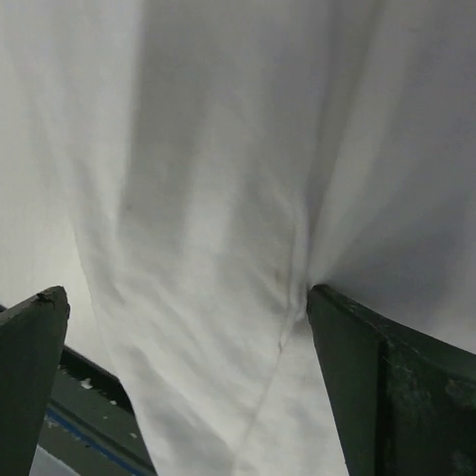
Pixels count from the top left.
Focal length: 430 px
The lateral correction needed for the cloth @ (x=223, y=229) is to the right.
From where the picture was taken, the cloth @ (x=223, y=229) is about 15.6 cm away.
